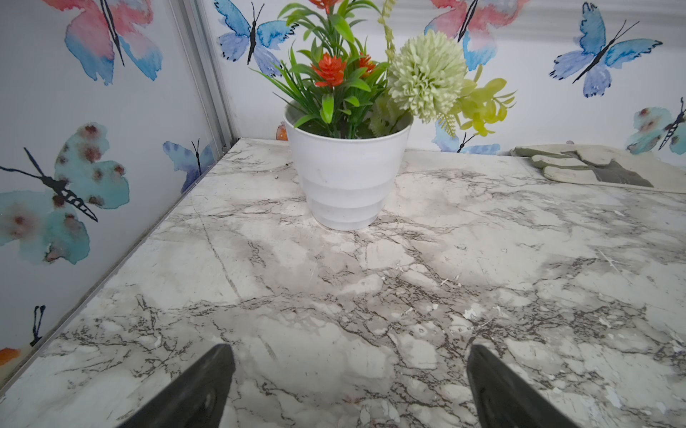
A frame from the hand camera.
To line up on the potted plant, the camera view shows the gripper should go up.
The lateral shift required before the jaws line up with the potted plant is 0.007 meters to the right.
